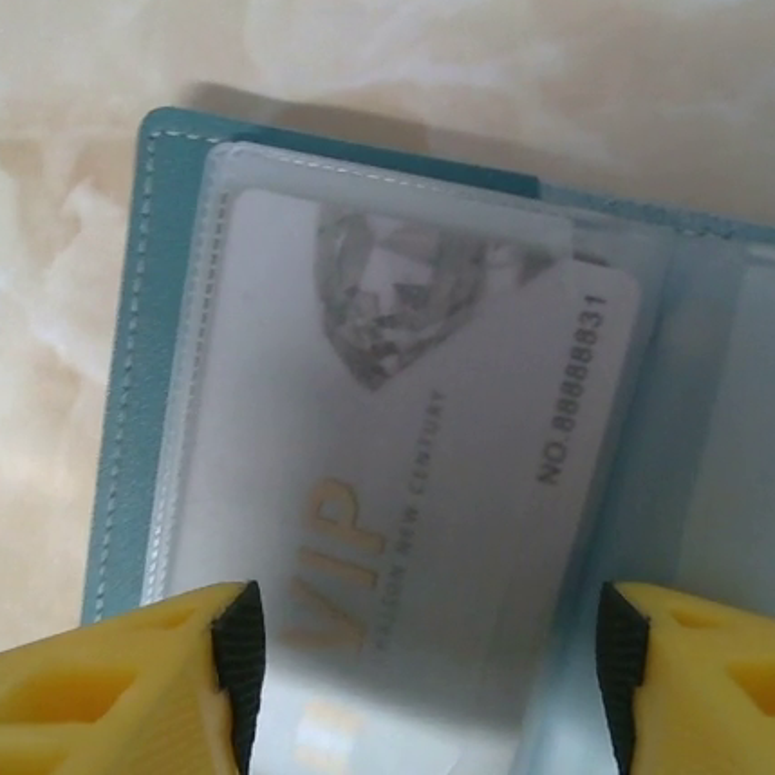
- Held up as a printed transparency and seen from its printed side, which side of the pale card located at (430, 430) would the cloudy sleeve located at (239, 206) be on, left or right?
[1] left
[2] right
- 1
- To correct an aim that landed on the cloudy sleeve located at (239, 206) when the pale card located at (430, 430) was the target, which way in the image should it move, left or right?
[1] right
[2] left
- 1
- Which half of the photo would you search to find the part of the blue-grey card holder located at (141, 358), left or right?
[1] right
[2] left
- 2
